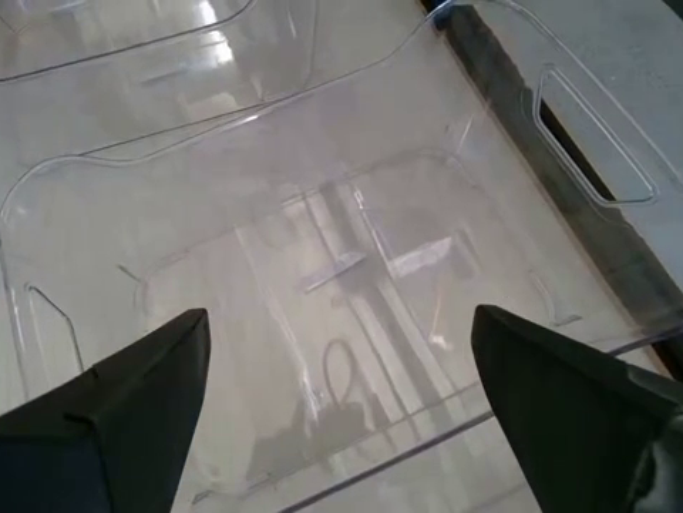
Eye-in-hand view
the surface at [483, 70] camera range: 344 mm.
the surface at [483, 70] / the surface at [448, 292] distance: 171 mm.
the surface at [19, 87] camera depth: 346 mm.
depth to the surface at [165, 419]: 77 mm.
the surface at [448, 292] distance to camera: 287 mm.
